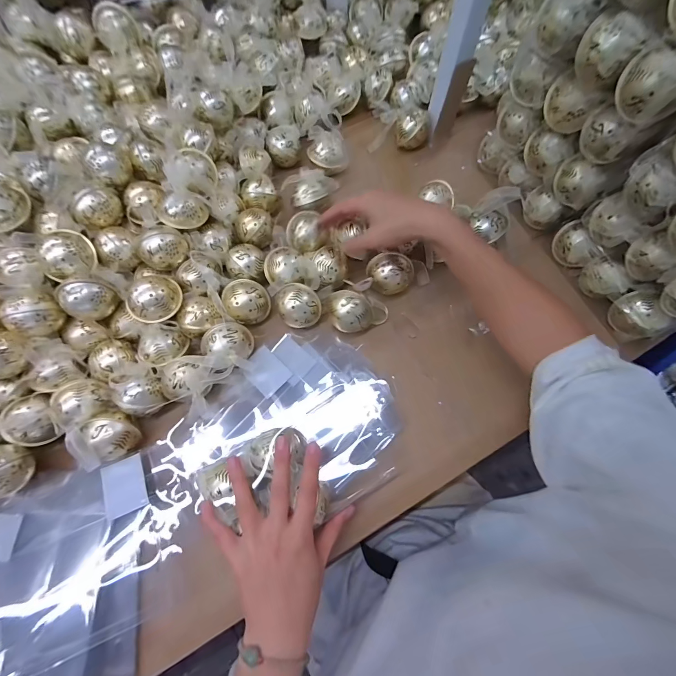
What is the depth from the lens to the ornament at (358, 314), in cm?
41.8
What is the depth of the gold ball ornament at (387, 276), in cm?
43.1
